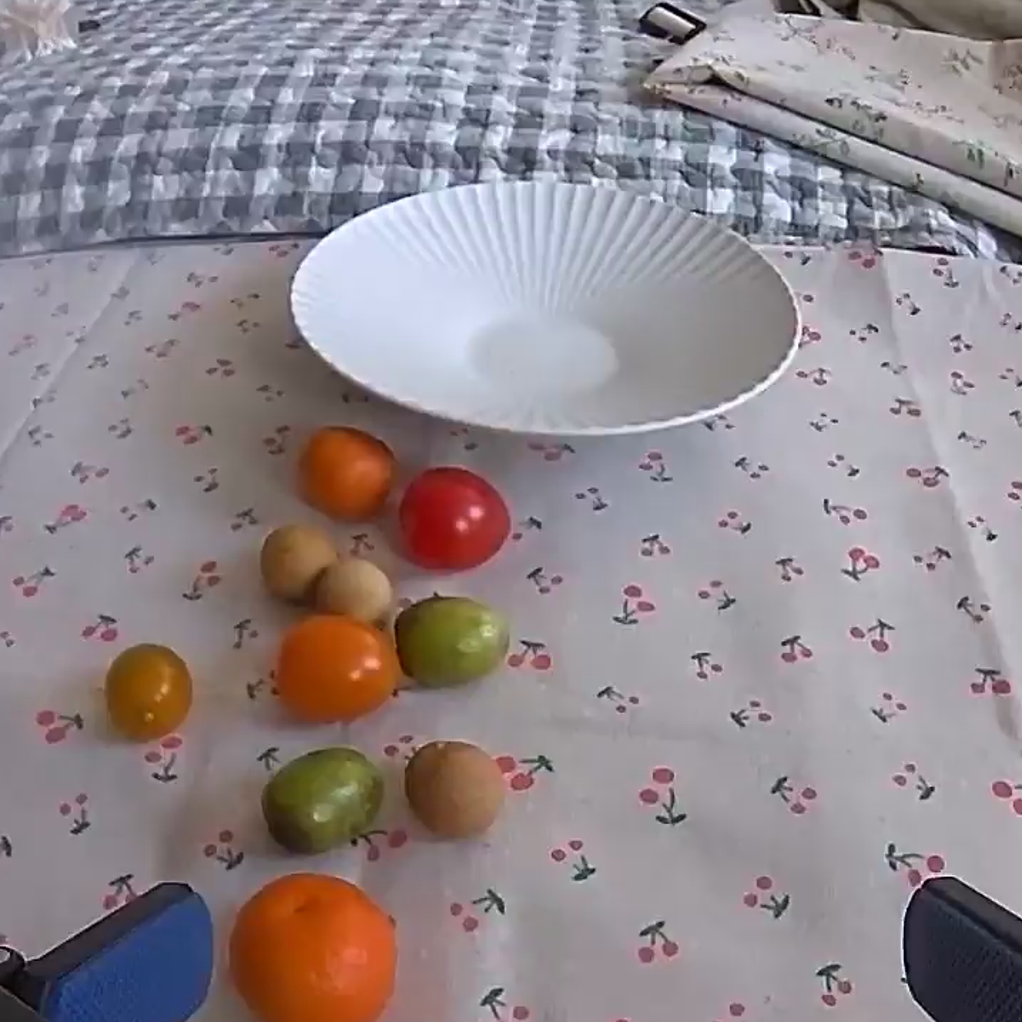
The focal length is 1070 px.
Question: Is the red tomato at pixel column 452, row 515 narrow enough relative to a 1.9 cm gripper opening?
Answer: No

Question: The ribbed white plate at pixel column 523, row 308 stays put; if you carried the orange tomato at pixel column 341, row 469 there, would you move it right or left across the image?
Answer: Right

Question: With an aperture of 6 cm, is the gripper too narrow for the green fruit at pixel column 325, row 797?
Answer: No

